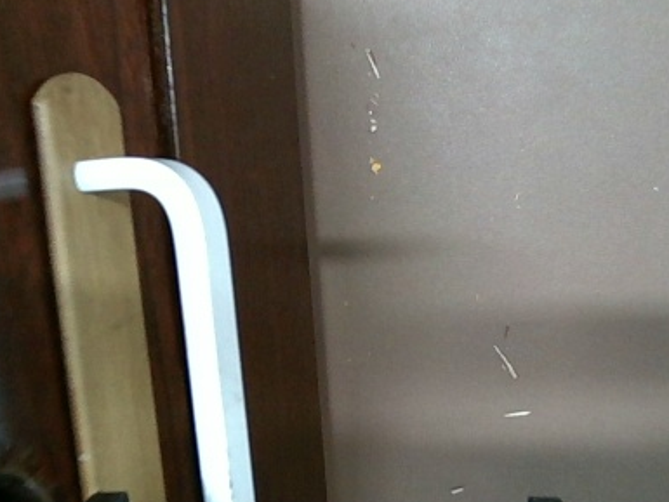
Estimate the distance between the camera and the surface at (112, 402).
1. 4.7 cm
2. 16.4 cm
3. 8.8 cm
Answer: 2.
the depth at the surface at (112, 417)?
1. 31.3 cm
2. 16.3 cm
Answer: 2.
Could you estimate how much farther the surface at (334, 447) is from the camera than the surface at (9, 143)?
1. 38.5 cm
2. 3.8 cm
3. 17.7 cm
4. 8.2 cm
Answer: 3.
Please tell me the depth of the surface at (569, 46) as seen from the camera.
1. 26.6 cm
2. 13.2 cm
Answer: 1.
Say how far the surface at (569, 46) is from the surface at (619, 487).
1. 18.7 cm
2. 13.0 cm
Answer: 1.
